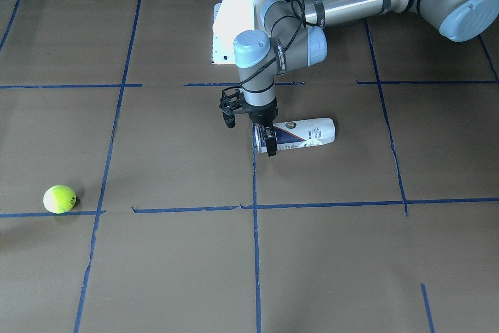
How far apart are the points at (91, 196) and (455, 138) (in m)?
1.033
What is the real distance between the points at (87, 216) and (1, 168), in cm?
28.2
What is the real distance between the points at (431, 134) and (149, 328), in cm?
90.3
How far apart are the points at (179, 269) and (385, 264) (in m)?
0.501
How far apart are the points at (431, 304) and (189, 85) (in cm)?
88.6
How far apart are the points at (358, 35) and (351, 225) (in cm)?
67.0
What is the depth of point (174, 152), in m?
0.888
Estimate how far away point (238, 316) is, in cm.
72.7
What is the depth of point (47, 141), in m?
0.885
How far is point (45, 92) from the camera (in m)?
0.952
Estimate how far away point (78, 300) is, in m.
0.726
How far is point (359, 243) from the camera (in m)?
0.809
